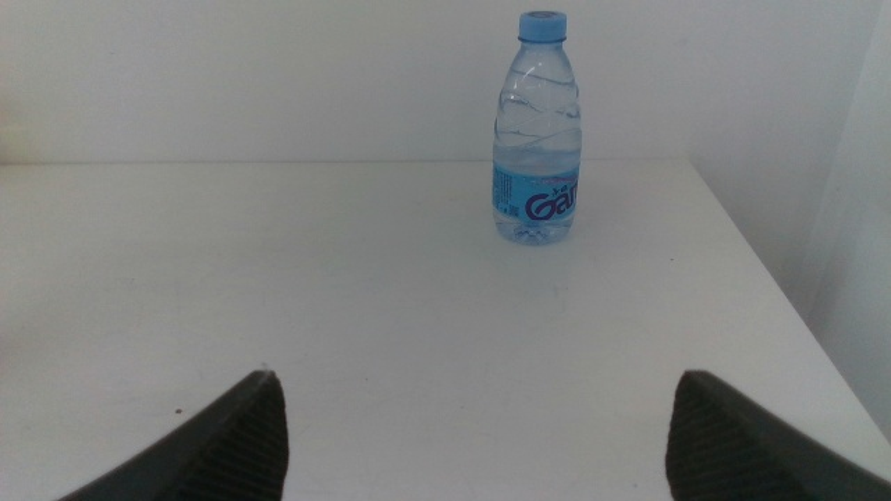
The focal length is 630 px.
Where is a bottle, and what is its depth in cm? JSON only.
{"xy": [536, 148], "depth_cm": 44.3}
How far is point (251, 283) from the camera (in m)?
0.447
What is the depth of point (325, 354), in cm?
37.8
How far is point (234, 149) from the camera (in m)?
0.629
